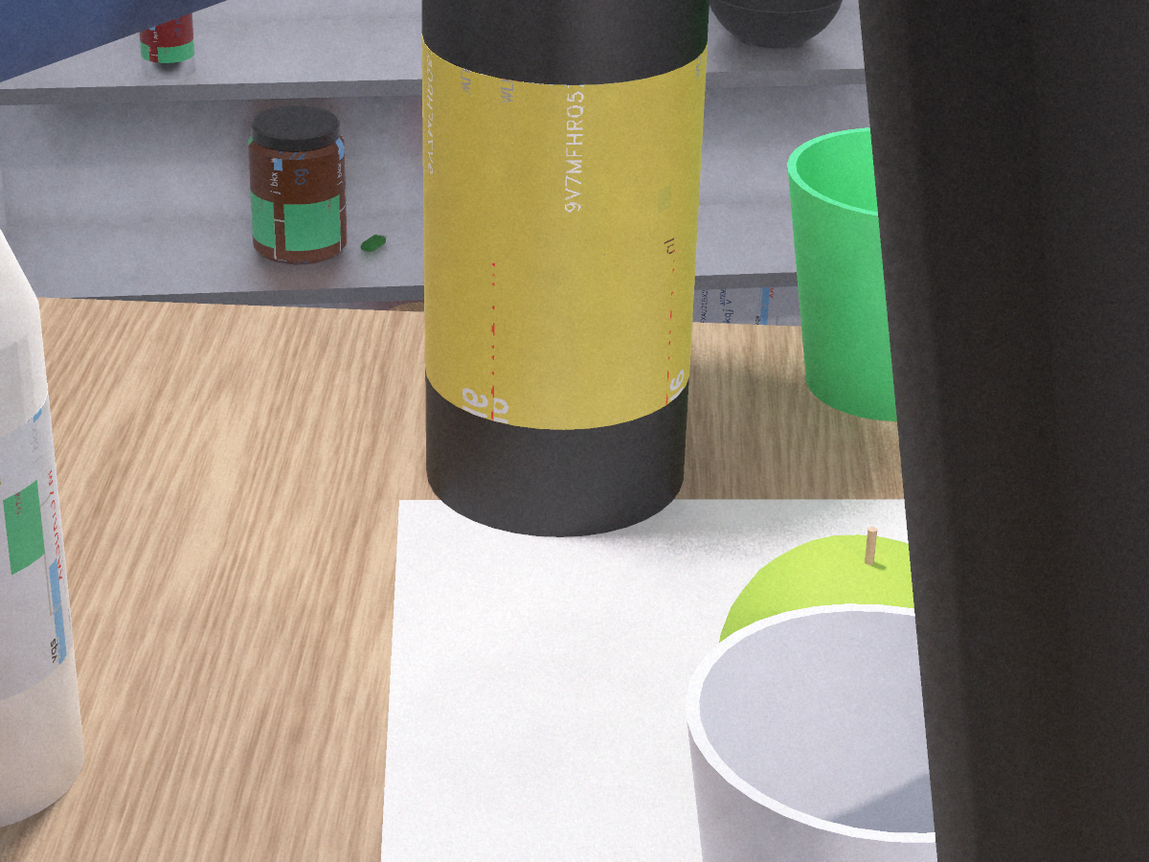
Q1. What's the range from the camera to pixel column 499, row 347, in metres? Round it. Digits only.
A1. 0.71

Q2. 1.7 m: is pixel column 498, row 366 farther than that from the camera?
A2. no

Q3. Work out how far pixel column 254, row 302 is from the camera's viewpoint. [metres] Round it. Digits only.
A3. 2.06

